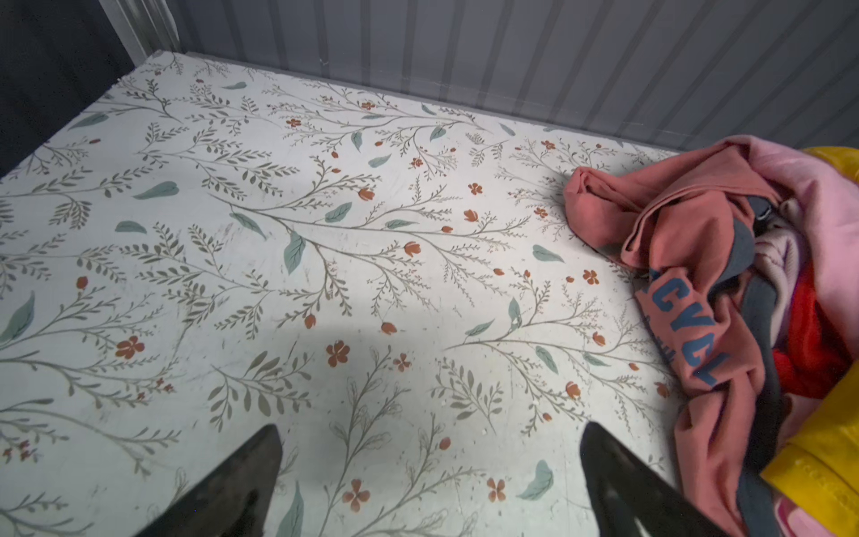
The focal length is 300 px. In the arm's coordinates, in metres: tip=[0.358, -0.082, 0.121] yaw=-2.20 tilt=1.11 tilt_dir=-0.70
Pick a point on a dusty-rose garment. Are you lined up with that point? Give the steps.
Dusty-rose garment: pixel (660, 217)
Going straight down, the gripper lands at: (399, 474)
Offset right in the image ≈ 0.204 m
Offset up in the image ≈ 0.166 m
Image right, in the arm's axes = (cos(yaw), sin(yaw)) = (cos(-2.20), sin(-2.20)) = (-0.589, -0.808)
Image up, in the arm's axes = (-sin(yaw), cos(yaw)) = (0.808, -0.589)
Move = offset right × image right + offset up × image up = 0.204 × (-0.589, -0.808) + 0.166 × (0.808, -0.589) = (0.014, -0.263) m
Goal = tip + move = (0.358, -0.082) + (0.014, -0.263) = (0.372, -0.345) m
Distance to move = √(0.014² + (-0.263)²) = 0.263 m
Lined up (within 0.02 m)? 0.263 ≥ 0.02, so no
